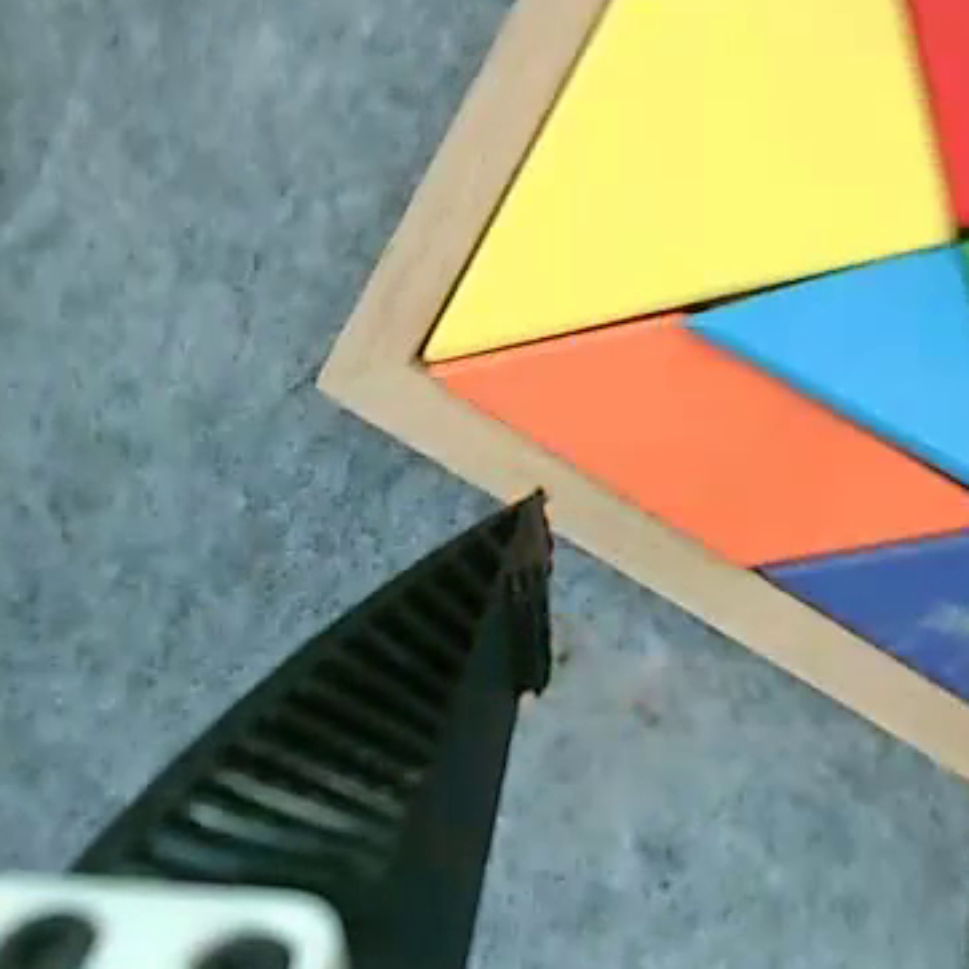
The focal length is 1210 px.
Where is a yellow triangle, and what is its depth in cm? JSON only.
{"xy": [734, 143], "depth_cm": 14.1}
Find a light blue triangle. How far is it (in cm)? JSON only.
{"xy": [876, 341], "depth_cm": 14.5}
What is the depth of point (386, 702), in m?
0.10
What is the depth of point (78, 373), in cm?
17.0
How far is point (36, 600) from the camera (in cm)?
18.0
